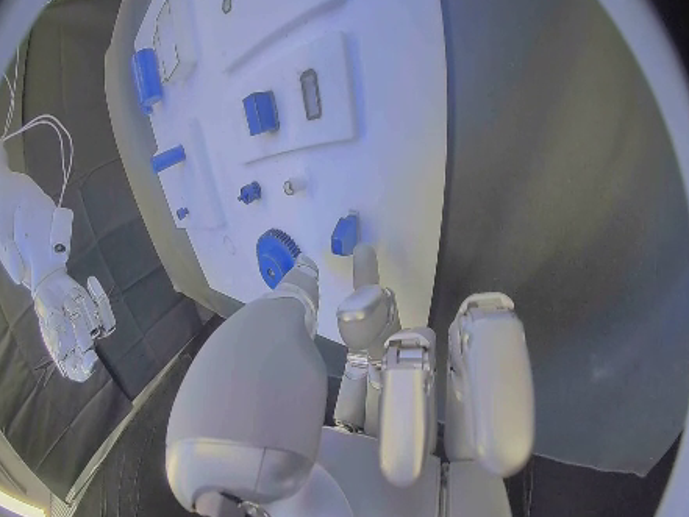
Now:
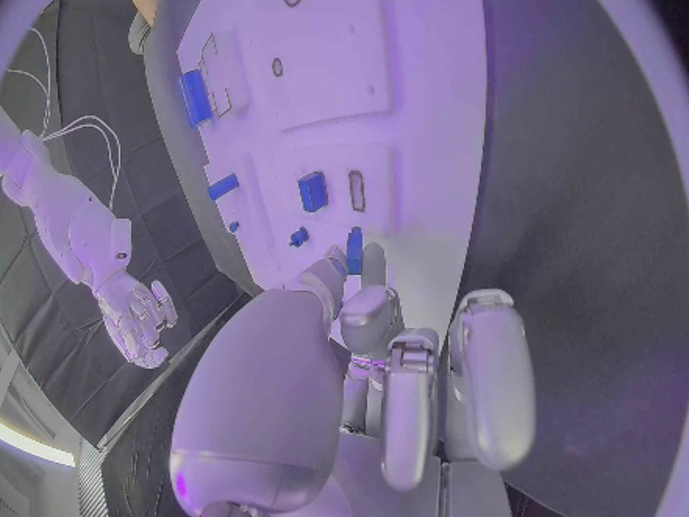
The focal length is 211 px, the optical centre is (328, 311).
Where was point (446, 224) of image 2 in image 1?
[417, 99]
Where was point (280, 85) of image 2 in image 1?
[228, 21]
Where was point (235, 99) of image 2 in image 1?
[183, 54]
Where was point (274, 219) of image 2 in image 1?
[223, 188]
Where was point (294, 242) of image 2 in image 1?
[243, 197]
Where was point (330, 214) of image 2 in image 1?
[282, 140]
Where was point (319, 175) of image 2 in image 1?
[268, 94]
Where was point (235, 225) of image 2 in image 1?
[183, 212]
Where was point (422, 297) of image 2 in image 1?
[401, 211]
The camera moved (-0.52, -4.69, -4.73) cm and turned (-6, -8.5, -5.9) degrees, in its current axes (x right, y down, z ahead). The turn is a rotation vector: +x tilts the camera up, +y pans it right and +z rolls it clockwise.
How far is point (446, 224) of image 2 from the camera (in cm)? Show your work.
Match in image 1: (417, 99)
Lens distortion: too large to triangulate
Estimated depth ~ 11.2 cm
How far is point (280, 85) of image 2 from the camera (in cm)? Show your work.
Match in image 1: (228, 21)
Lens distortion: too large to triangulate
Estimated depth ~ 12.5 cm
